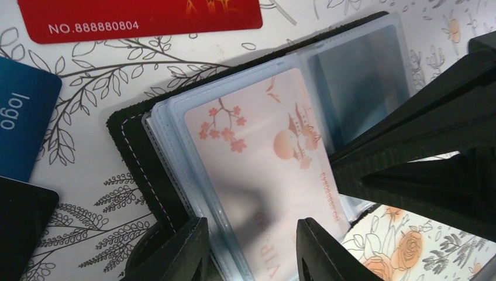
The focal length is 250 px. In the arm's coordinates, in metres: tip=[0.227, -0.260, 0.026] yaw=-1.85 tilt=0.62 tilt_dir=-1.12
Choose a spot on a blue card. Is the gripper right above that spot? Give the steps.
Blue card: pixel (30, 86)
Where the gripper would land: (246, 225)
Gap right in the picture ≈ -0.069 m
Gap up in the picture ≈ 0.052 m
Picture right, in the arm's axes = (cos(yaw), sin(yaw)) = (cos(-1.85), sin(-1.85)) = (-0.276, -0.961)
Picture up, in the arm's axes = (-sin(yaw), cos(yaw)) = (0.961, -0.276)
Move = gap right × picture right + gap up × picture up = -0.069 × (-0.276, -0.961) + 0.052 × (0.961, -0.276) = (0.069, 0.052) m
Goal = tip + move = (0.227, -0.260) + (0.069, 0.052) = (0.296, -0.208) m
Distance to move = √(0.069² + 0.052²) = 0.086 m
Lined up (within 0.02 m)? 0.086 ≥ 0.02, so no
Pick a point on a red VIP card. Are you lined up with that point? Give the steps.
Red VIP card: pixel (62, 20)
Where the gripper would land: (246, 225)
Gap right in the picture ≈ -0.060 m
Gap up in the picture ≈ 0.074 m
Picture right, in the arm's axes = (cos(yaw), sin(yaw)) = (cos(-1.85), sin(-1.85)) = (-0.276, -0.961)
Picture up, in the arm's axes = (-sin(yaw), cos(yaw)) = (0.961, -0.276)
Move = gap right × picture right + gap up × picture up = -0.060 × (-0.276, -0.961) + 0.074 × (0.961, -0.276) = (0.088, 0.037) m
Goal = tip + move = (0.227, -0.260) + (0.088, 0.037) = (0.315, -0.223) m
Distance to move = √(0.088² + 0.037²) = 0.095 m
Lined up (within 0.02 m)? 0.095 ≥ 0.02, so no
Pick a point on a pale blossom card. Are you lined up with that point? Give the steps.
Pale blossom card: pixel (255, 134)
Where the gripper would land: (246, 225)
Gap right in the picture ≈ 0.004 m
Gap up in the picture ≈ 0.036 m
Picture right, in the arm's axes = (cos(yaw), sin(yaw)) = (cos(-1.85), sin(-1.85)) = (-0.276, -0.961)
Picture up, in the arm's axes = (-sin(yaw), cos(yaw)) = (0.961, -0.276)
Move = gap right × picture right + gap up × picture up = 0.004 × (-0.276, -0.961) + 0.036 × (0.961, -0.276) = (0.033, -0.014) m
Goal = tip + move = (0.227, -0.260) + (0.033, -0.014) = (0.260, -0.274) m
Distance to move = √(0.033² + (-0.014)²) = 0.036 m
Lined up (within 0.02 m)? 0.036 ≥ 0.02, so no
